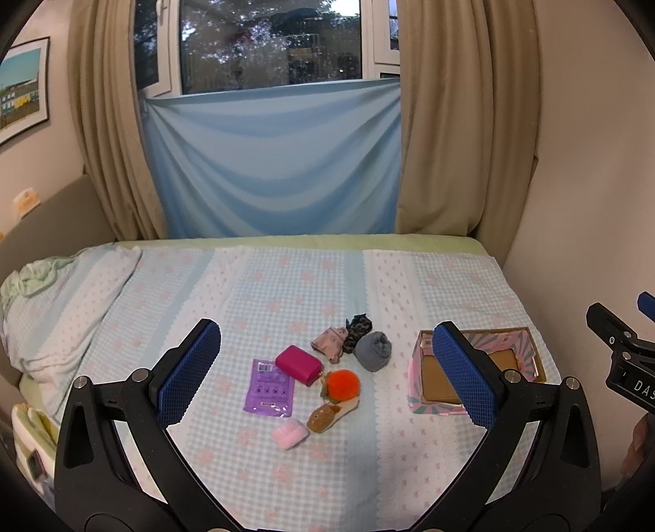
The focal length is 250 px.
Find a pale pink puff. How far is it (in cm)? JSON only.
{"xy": [289, 435], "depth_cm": 43.6}
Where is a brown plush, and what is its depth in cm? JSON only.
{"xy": [325, 415], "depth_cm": 45.6}
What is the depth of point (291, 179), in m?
1.055
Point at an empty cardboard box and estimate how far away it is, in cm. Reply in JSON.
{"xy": [528, 348], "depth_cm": 46.4}
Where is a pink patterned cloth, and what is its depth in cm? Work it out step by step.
Pixel: (329, 341)
Edge pixels: (321, 332), (343, 349)
Size in the image = √((343 - 321)² + (349 - 332)²) = 28 px
Real size ≈ 7.1 cm
Distance = focal length × real size / size in the image = 250 × 7.1 / 28 = 63.4 cm
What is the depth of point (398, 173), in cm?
102.9
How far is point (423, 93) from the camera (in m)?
0.662
